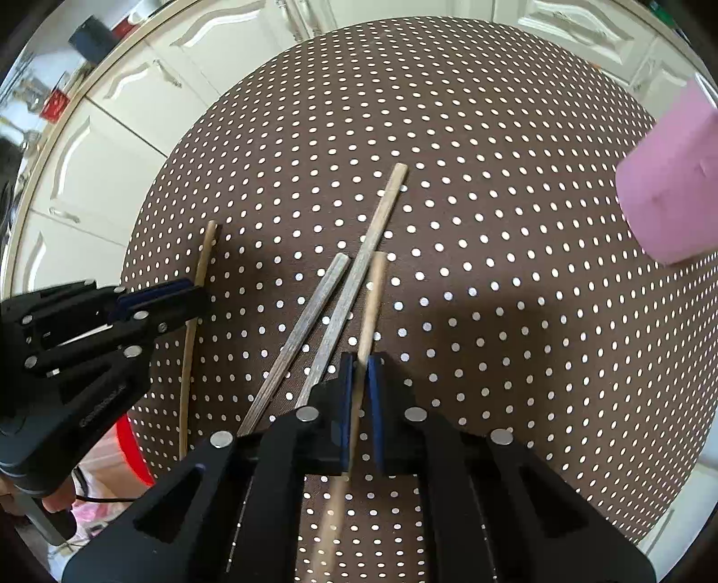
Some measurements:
> Check whether pixel 361,475 lies at a greater depth than pixel 261,185. Return a boolean.
false
> Distance from camera to pixel 389,373: does it exceed 200 millimetres? Return a boolean.
false
> Depth reading at pixel 575,272? Roughly is fine. Don't use digits.
one hundred eight millimetres
